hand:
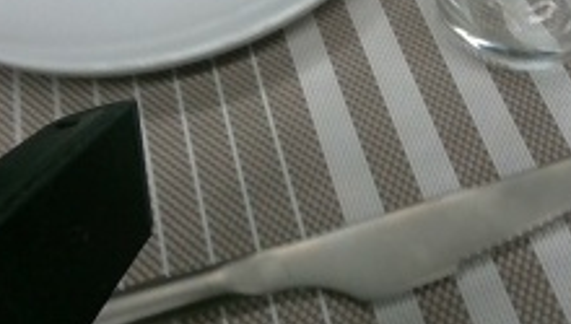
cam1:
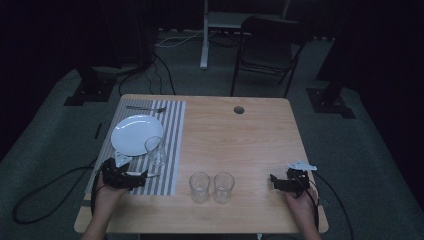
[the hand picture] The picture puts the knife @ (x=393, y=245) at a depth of 5.9 in.
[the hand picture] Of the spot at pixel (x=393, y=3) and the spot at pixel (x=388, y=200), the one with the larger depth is the spot at pixel (x=393, y=3).
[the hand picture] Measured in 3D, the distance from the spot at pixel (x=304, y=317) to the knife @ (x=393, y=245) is 1.2 in.
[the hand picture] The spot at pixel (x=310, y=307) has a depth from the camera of 6.0 in.
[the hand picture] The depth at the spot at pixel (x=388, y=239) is 5.9 in.
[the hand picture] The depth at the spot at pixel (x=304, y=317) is 6.0 in.
